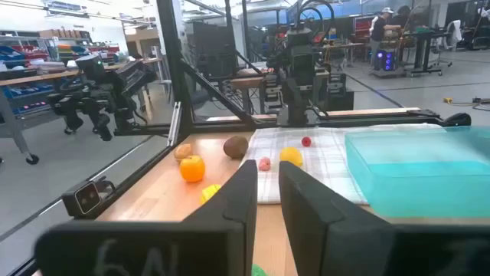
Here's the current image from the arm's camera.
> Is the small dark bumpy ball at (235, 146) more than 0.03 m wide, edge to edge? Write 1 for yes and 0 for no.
1
